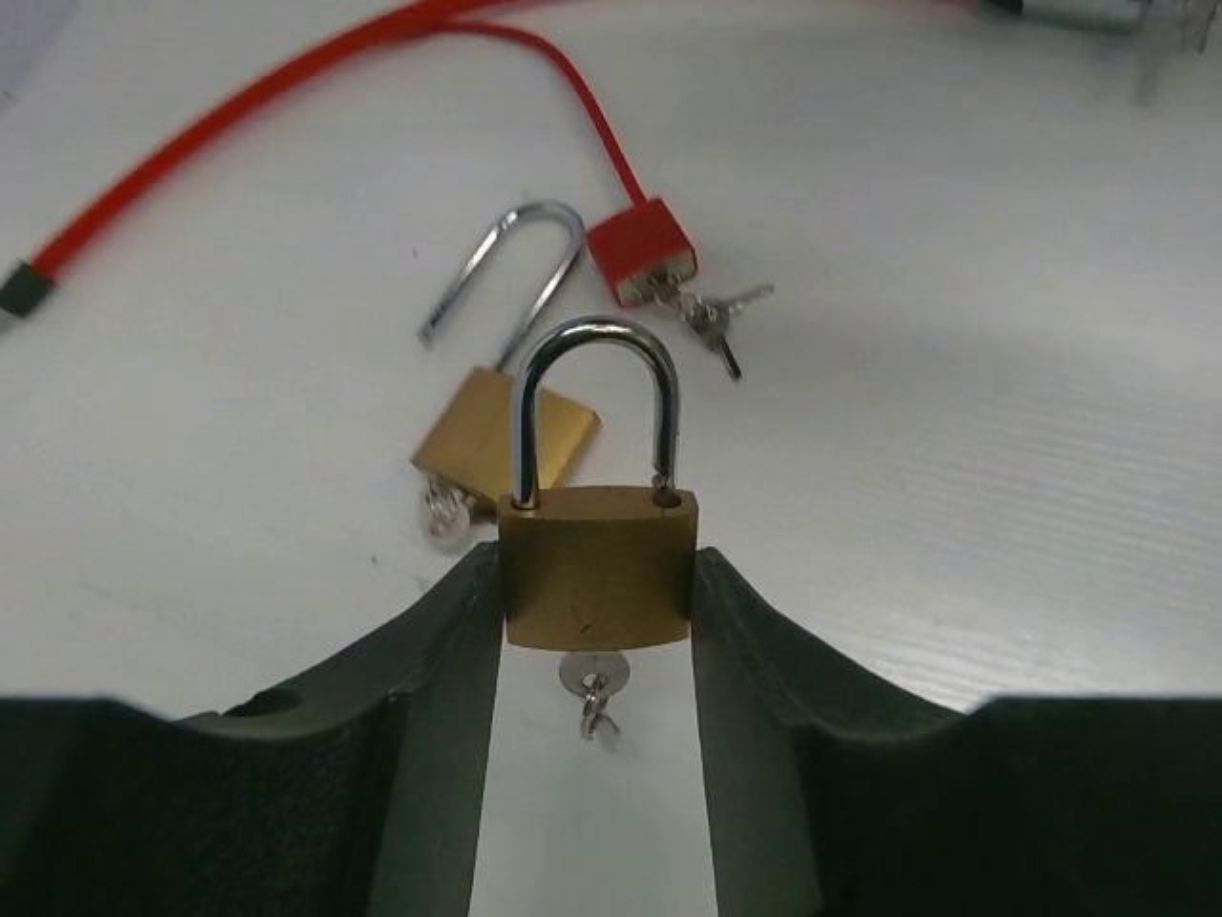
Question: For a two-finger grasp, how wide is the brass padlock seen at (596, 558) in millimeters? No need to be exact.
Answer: ~29 mm

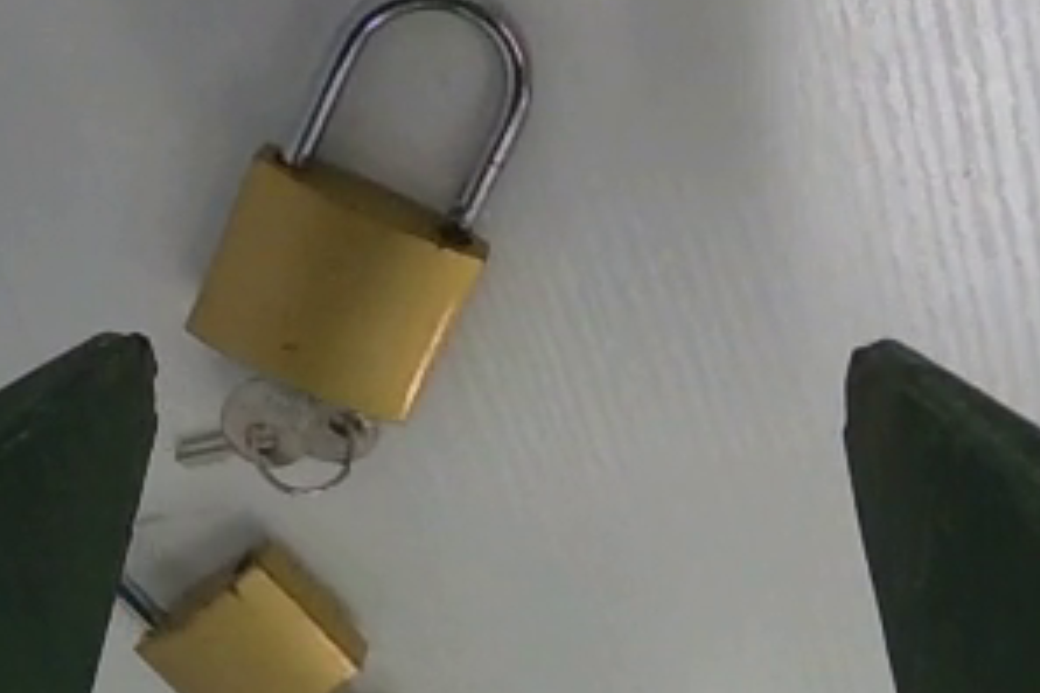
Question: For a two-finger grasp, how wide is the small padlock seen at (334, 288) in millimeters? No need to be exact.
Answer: ~32 mm

